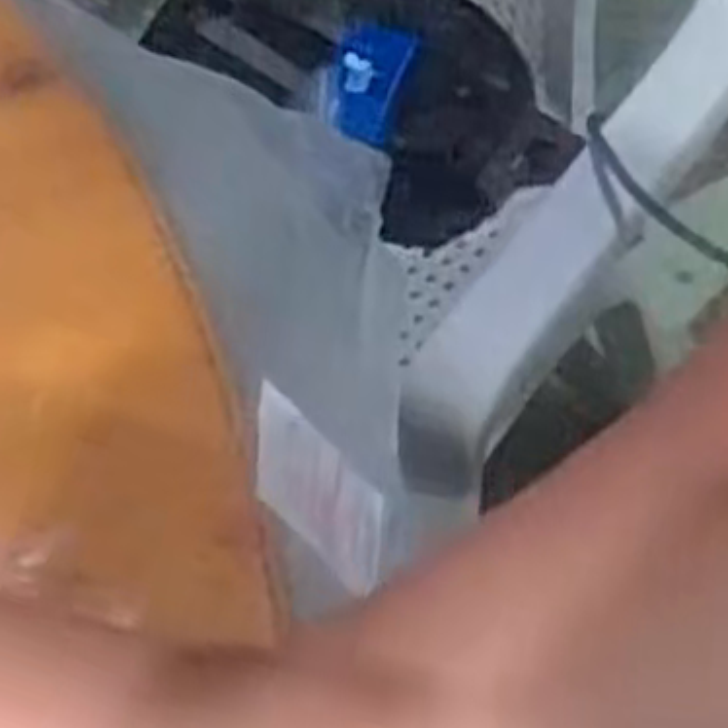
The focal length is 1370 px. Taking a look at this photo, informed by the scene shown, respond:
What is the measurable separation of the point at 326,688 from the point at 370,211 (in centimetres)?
37.0

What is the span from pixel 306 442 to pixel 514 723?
223 mm

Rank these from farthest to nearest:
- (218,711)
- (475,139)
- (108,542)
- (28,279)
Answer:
(475,139) → (28,279) → (108,542) → (218,711)

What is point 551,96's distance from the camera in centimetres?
88.9

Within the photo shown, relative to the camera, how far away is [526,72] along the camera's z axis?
88.2 centimetres

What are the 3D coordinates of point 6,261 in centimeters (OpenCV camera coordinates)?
(-11.4, -3.3, 44.2)

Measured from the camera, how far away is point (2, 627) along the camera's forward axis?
21.2 centimetres

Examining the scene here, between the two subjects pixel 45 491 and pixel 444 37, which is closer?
pixel 45 491

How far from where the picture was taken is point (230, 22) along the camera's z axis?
964 mm

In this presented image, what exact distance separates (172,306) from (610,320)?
0.516 metres

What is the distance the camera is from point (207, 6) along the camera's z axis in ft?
3.164

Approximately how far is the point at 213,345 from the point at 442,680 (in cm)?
21.4

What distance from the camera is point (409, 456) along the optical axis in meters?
0.624

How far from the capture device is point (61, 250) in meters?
0.444

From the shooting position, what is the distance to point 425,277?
2.867ft

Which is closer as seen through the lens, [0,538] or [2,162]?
[0,538]

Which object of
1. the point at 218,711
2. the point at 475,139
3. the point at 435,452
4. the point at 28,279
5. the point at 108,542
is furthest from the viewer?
the point at 475,139

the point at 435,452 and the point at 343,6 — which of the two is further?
the point at 343,6

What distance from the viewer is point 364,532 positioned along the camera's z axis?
44.5cm

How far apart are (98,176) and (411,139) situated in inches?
18.42

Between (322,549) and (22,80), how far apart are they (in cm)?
20.6

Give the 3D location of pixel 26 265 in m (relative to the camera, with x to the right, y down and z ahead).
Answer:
(-0.108, -0.032, 0.441)

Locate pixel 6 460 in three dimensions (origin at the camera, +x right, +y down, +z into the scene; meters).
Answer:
(-0.105, 0.028, 0.412)
